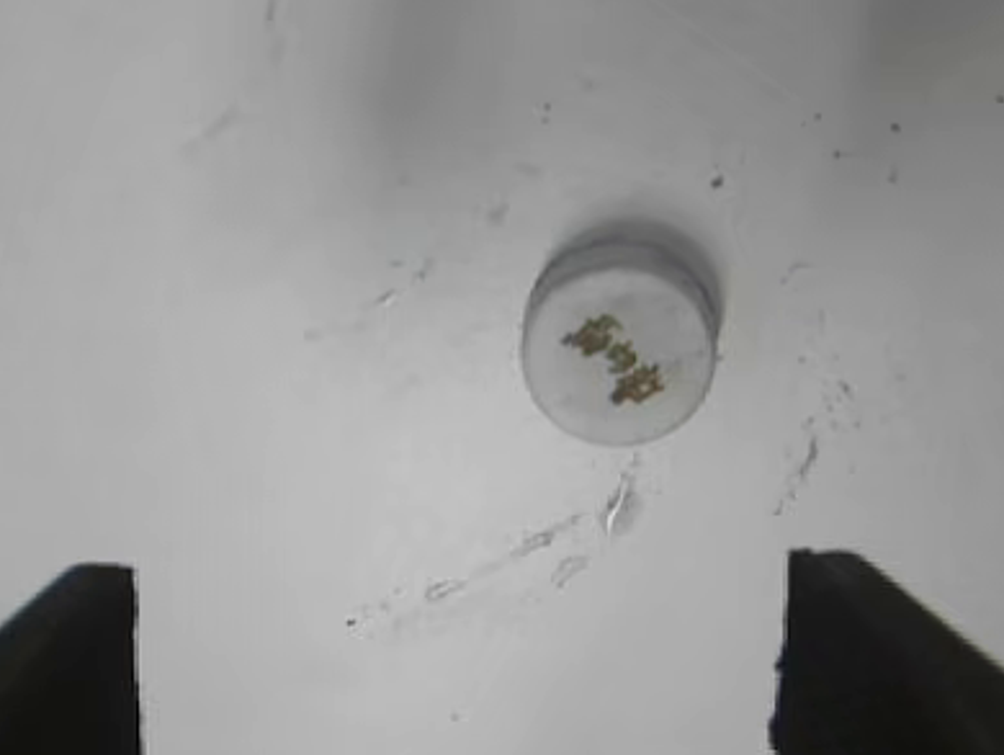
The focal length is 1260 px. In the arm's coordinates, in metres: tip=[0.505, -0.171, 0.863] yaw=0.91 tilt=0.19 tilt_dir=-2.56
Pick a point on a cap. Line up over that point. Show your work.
Cap: at (621, 344)
Where the gripper would land: (539, 389)
Gap right in the image ≈ 0.012 m
Gap up in the image ≈ 0.008 m
Image right, in the arm's axes = (cos(yaw), sin(yaw)) = (cos(0.91), sin(0.91)) = (0.614, 0.790)
Image up, in the arm's axes = (-sin(yaw), cos(yaw)) = (-0.790, 0.614)
Move = gap right × image right + gap up × image up = 0.012 × (0.614, 0.790) + 0.008 × (-0.790, 0.614) = (0.001, 0.014) m
Target = tip + move = (0.505, -0.171) + (0.001, 0.014) = (0.506, -0.157) m
Length of the move = √(0.001² + 0.014²) = 0.014 m
Lined up before the move (within 0.02 m)? 0.014 < 0.02, so yes
